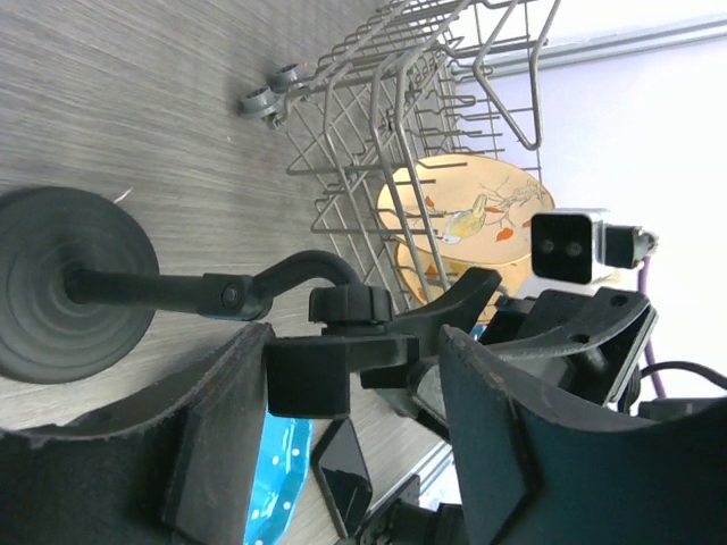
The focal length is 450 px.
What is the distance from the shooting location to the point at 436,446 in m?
0.84

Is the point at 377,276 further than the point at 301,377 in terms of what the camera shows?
Yes

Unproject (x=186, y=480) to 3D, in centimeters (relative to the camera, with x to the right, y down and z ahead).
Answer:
(-2.8, 3.3, 7.0)

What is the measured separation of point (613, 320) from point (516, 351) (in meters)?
0.05

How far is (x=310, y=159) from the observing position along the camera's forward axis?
46.1 cm

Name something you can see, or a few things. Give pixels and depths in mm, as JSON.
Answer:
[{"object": "clamp block", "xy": [312, 368], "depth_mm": 121}]

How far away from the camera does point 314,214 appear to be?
1.553ft

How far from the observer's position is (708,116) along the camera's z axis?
0.72 m

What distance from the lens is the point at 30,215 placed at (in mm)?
229

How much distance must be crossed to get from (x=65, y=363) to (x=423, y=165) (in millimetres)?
433

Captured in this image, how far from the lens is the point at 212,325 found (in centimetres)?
35.8

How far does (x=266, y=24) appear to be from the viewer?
399 mm

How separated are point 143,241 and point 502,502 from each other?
27.3 cm

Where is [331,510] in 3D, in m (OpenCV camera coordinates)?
(-0.039, 0.273, 0.514)

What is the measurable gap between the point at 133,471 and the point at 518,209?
520 millimetres

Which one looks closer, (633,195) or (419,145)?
(419,145)

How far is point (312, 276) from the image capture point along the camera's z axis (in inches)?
6.91

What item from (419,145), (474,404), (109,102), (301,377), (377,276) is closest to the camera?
(474,404)
